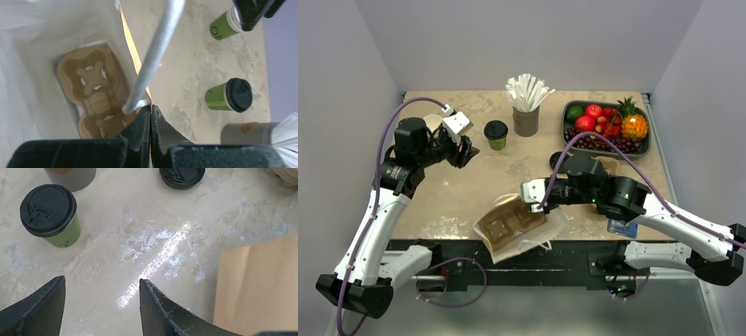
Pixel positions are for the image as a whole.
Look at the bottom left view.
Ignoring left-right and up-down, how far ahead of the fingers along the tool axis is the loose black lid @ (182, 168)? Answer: That'd be 37 cm.
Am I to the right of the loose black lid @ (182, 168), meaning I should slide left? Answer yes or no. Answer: no
